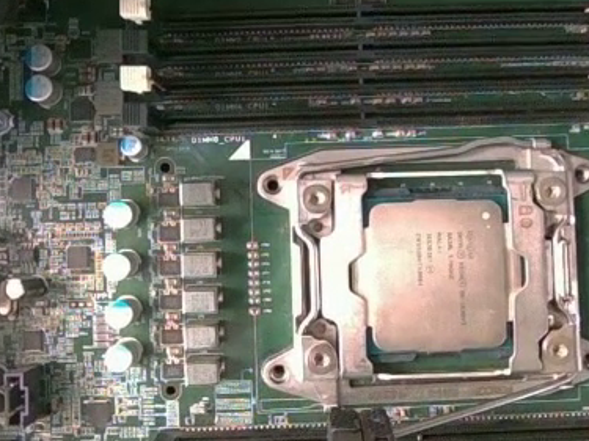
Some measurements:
[request] The surface at (x=420, y=228) is how far from the surface at (x=142, y=366)? Answer in a sentence.
[reply] Going straight from the surface at (x=142, y=366) to the surface at (x=420, y=228) covers 0.092 m.
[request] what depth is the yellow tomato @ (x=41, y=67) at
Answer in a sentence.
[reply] This photo doesn't show any yellow tomato.
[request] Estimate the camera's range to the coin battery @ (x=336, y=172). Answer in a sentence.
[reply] I can't find the coin battery in this picture.
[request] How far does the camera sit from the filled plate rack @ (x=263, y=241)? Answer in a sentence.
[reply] I can't spot any filled plate rack.
